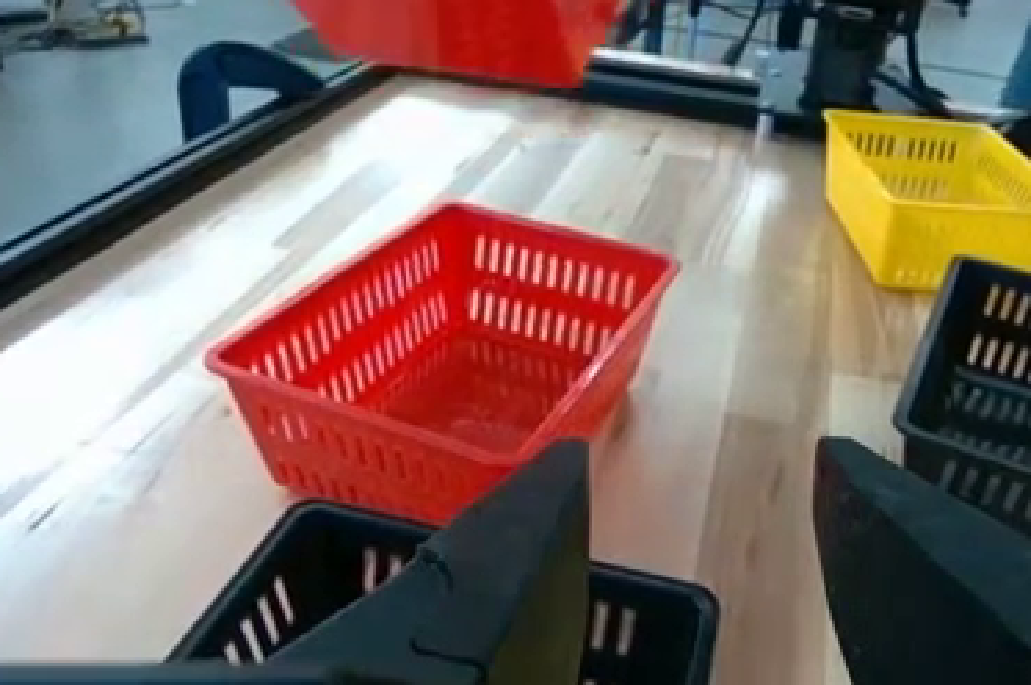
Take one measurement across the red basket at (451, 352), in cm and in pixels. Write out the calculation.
Actual size ≈ 16.6 cm
Edge pixels: (270, 465), (639, 249)
Size in the image = √((639 - 270)² + (465 - 249)²) = 428 px
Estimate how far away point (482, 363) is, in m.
0.397
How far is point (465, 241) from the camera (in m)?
0.398
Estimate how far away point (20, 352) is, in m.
0.369
